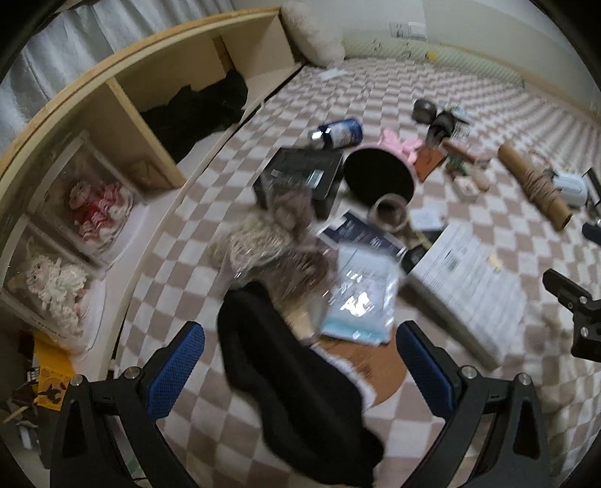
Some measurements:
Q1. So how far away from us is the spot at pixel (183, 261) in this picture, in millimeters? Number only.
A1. 300

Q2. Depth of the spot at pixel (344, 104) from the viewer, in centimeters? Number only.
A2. 45.7

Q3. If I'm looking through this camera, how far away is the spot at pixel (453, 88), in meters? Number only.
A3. 0.466

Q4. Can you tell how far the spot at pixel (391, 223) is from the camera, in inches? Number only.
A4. 10.3

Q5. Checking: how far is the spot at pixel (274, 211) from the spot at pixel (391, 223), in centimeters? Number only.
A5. 14.2

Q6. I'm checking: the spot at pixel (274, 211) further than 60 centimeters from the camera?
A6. no

